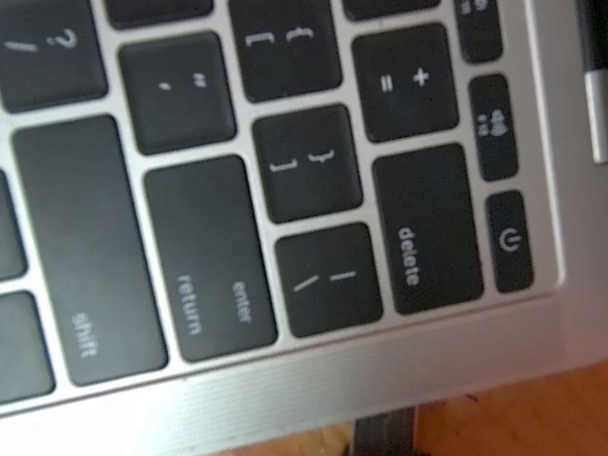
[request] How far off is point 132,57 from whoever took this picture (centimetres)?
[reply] Approximately 7.9 cm.
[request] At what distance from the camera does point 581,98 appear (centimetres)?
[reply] It's 7.4 cm away.
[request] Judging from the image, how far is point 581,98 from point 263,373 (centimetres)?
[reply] They're about 7.1 cm apart.
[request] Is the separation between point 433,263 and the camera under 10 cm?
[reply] Yes.
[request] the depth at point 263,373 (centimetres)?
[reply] I'd estimate 9.0 cm.
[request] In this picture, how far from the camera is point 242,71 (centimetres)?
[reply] Maybe 7.8 cm.
